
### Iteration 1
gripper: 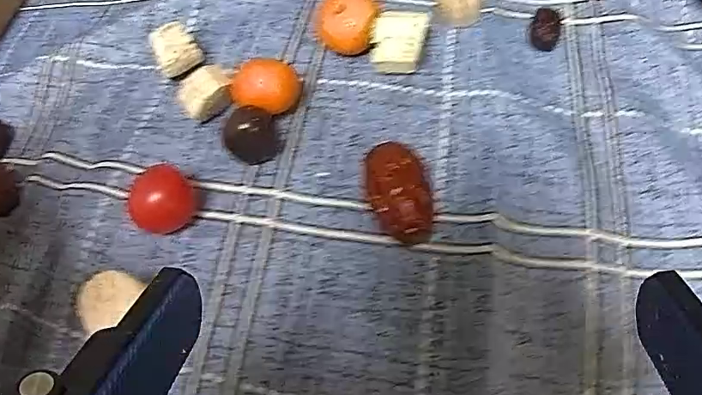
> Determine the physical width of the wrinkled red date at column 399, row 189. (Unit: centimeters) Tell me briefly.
2.8 centimetres, roughly.
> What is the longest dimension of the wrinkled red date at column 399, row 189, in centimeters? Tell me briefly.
4.3 centimetres.

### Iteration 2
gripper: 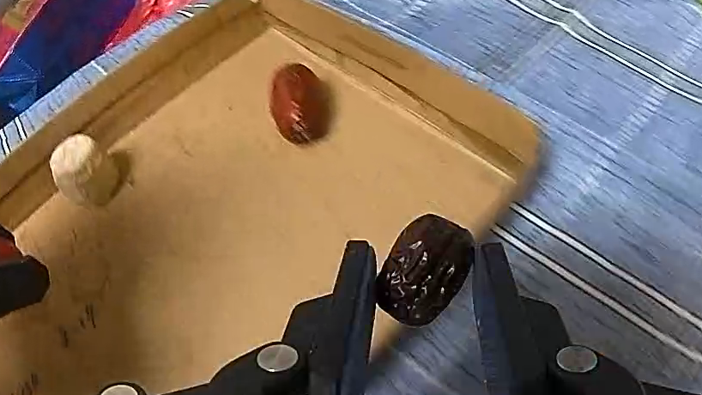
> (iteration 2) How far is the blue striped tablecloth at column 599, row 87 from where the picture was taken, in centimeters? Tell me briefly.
I'd say 28.3 centimetres.
